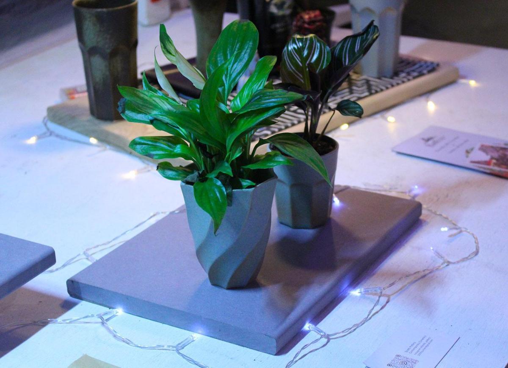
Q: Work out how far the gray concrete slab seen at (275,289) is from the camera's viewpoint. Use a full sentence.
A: From where the picture was taken, the gray concrete slab seen at (275,289) is about 89.1 cm away.
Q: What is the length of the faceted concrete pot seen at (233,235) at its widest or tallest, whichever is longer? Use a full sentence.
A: The estimate for the length of the faceted concrete pot seen at (233,235) is 10.7 cm.
